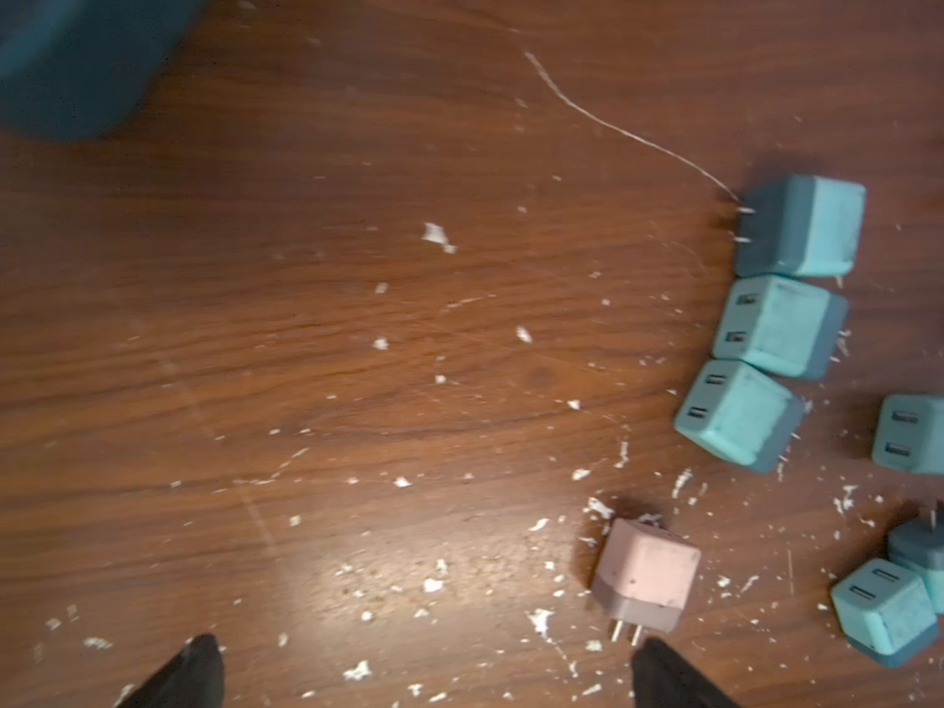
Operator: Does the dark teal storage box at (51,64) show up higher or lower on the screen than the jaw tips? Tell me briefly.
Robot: In the image, the dark teal storage box at (51,64) appears higher than the jaw tips.
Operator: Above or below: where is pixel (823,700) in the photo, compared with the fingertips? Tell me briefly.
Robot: In the photo, pixel (823,700) is below the fingertips.
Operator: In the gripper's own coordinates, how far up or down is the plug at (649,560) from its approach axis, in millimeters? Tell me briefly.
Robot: Go 85 mm down.
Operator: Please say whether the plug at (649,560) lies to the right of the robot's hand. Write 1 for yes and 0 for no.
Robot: 1
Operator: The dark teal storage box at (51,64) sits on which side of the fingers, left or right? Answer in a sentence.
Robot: Aligning the TCP with the dark teal storage box at (51,64) requires a shift to the left.
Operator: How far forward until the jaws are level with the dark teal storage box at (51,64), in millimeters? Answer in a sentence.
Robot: Only counting the approach direction, the dark teal storage box at (51,64) is forward of the fingertip plane by 81 mm.
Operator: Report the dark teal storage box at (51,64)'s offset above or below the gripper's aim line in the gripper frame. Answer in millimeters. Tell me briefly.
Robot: Move 111 mm up.
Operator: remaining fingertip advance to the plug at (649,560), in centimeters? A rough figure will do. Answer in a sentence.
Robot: Counting only the direction the gripper points, the plug at (649,560) is ahead of the jaw tips by 10 cm.
